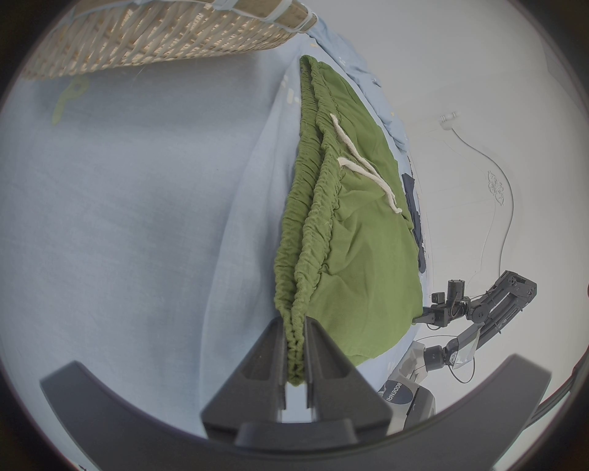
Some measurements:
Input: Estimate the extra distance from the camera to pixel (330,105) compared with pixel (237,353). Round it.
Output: 7 cm
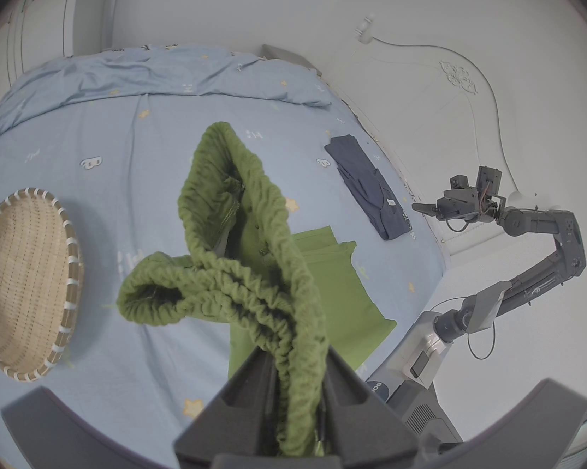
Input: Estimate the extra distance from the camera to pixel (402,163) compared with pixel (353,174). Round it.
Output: 25 cm
